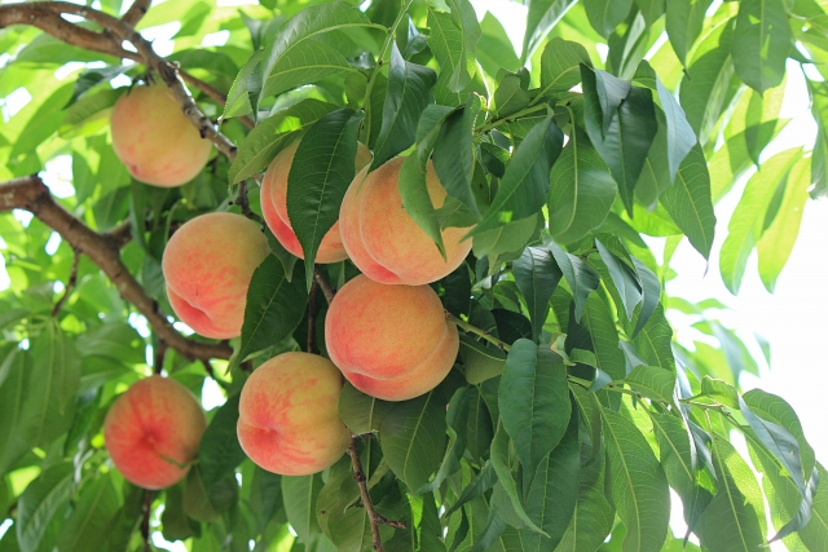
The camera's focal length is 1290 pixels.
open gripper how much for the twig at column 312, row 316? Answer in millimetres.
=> 4 millimetres
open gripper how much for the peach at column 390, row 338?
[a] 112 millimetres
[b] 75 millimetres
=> b
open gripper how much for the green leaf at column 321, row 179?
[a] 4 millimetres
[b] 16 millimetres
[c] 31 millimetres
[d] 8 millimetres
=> c
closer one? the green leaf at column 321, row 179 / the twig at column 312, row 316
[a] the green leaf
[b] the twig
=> a
